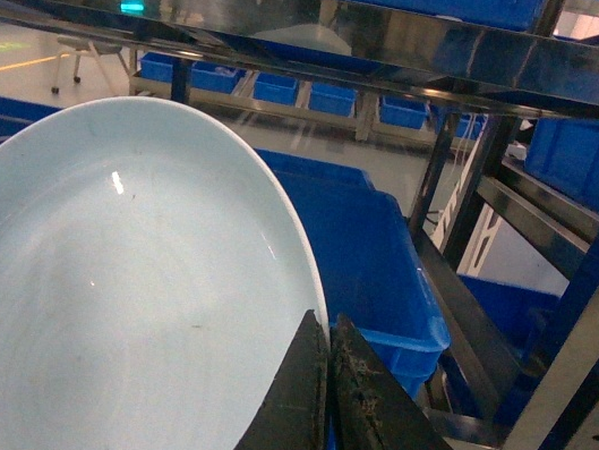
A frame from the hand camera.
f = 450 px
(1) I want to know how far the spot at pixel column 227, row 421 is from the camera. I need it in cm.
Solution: I'd say 11.7cm.
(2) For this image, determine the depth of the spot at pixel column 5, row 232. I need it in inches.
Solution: 6.4in, roughly.
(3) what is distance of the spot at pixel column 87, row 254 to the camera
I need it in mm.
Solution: Approximately 155mm.
